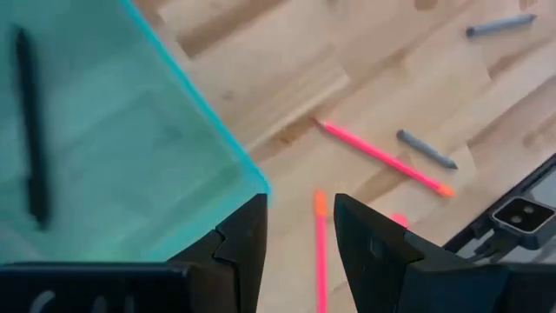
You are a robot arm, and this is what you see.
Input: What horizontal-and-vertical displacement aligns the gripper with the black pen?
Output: Left 19.0 cm, up 0.6 cm.
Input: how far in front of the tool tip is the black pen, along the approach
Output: 9.9 cm.
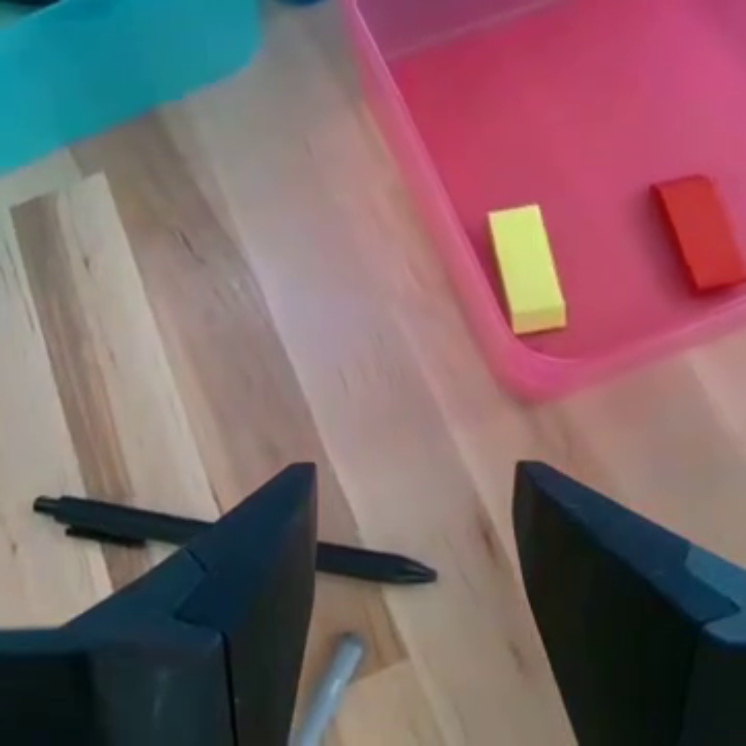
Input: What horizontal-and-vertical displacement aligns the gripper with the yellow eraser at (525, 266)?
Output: Right 5.1 cm, up 0.5 cm.
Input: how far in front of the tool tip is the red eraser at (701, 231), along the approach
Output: 16.1 cm.
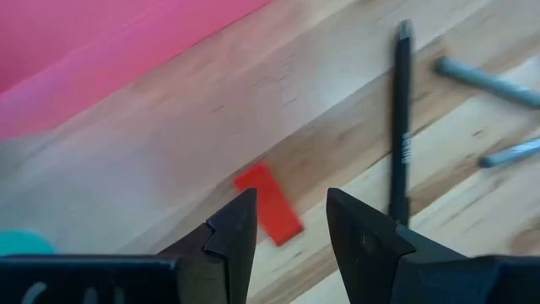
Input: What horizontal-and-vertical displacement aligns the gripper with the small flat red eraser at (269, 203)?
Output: Left 1.2 cm, down 2.7 cm.
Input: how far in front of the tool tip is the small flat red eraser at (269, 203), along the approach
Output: 4.6 cm.
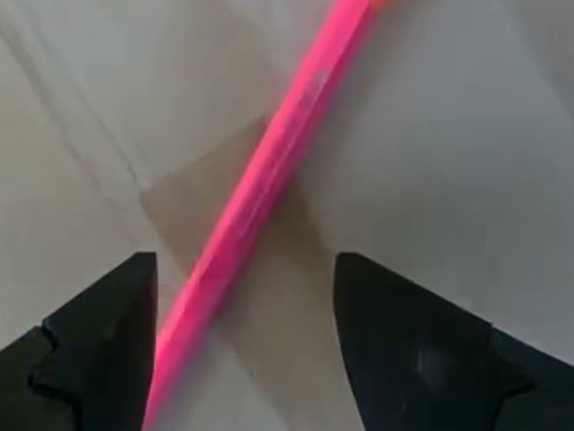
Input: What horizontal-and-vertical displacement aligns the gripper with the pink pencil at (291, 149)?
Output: Right 0.7 cm, up 2.2 cm.
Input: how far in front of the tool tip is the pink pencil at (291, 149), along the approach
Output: 1.4 cm.
